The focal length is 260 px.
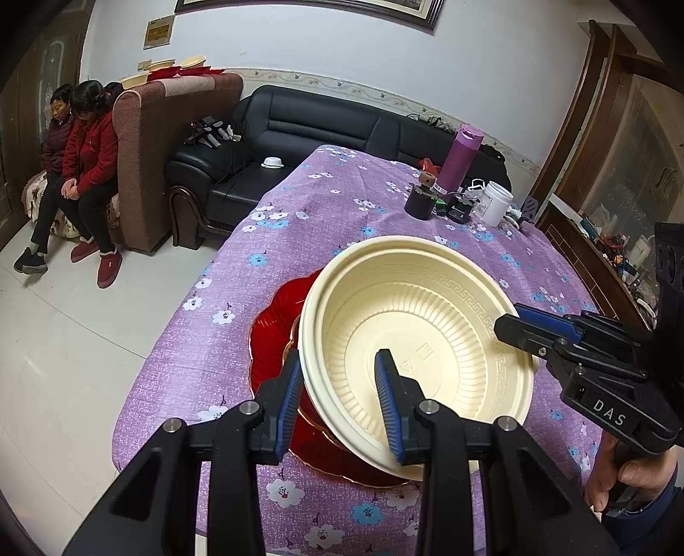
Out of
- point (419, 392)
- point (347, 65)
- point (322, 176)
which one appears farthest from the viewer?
point (347, 65)

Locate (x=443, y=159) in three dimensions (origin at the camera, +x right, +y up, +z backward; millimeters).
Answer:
(643, 811, -1424)

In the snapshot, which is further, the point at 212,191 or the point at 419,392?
the point at 212,191

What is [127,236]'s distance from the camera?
1.085m

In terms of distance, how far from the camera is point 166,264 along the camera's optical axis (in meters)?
1.185

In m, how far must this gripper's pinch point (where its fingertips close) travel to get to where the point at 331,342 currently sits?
0.021

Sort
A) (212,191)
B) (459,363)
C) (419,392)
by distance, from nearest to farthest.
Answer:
(419,392) → (459,363) → (212,191)

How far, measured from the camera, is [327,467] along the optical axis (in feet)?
0.441

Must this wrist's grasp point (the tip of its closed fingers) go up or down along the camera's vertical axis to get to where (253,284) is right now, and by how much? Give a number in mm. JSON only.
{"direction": "up", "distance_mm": 39}

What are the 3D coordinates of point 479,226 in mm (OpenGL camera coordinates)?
(331, 146, -552)

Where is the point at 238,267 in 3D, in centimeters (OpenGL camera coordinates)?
(-11.5, 2.3, -27.9)

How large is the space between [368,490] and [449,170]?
662mm

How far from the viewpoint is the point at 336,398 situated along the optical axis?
0.331ft

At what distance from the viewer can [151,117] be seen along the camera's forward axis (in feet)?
2.386

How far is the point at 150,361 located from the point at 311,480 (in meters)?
0.165

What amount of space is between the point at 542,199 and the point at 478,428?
1.986m

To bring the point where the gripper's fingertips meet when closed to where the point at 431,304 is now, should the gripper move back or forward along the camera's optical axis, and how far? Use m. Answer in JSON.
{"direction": "forward", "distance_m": 0.054}

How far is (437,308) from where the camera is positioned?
184 millimetres

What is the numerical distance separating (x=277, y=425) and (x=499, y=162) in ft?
6.501

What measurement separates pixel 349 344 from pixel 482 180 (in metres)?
1.776

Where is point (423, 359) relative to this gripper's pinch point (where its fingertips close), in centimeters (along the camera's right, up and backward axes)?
(5.6, -1.4, -3.7)

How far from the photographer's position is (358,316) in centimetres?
16.8

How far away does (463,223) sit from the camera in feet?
1.854

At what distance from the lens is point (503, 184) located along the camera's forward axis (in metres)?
1.460

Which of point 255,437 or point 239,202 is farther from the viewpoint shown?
point 239,202

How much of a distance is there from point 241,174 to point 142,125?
2.006ft

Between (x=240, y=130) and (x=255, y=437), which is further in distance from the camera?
(x=240, y=130)
